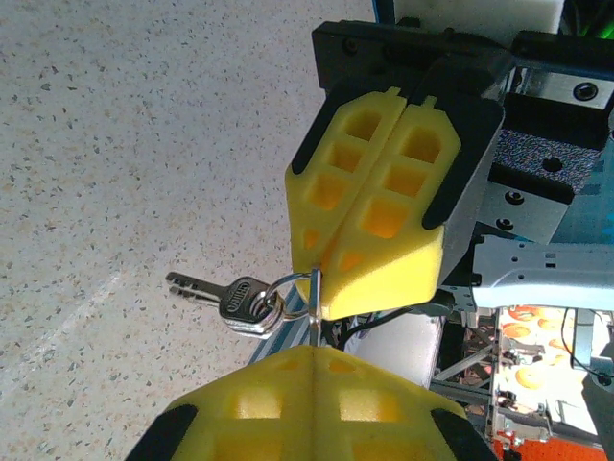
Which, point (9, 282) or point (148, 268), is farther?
point (148, 268)

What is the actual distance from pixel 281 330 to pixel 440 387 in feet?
11.266

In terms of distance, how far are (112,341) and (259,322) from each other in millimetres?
140

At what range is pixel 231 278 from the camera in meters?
0.284

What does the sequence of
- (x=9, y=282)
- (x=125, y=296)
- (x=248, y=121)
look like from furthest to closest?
(x=248, y=121) > (x=125, y=296) > (x=9, y=282)

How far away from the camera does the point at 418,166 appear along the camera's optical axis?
0.326 feet

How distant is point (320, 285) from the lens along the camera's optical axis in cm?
10.0

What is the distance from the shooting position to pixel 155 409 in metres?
0.227

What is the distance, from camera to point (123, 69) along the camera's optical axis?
0.668 feet

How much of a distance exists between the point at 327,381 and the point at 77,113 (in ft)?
0.604

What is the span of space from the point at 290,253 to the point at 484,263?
19.6 centimetres

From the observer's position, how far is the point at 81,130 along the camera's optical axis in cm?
18.5

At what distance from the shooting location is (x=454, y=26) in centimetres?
12.6

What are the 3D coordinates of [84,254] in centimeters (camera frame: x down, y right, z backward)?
(1.2, -11.3, -18.8)

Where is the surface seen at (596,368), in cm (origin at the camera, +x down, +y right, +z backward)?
(27.7, 58.1, -74.2)

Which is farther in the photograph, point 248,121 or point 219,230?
point 248,121

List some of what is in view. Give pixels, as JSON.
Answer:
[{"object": "ring", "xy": [286, 279]}]

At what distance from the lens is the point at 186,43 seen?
9.49 inches
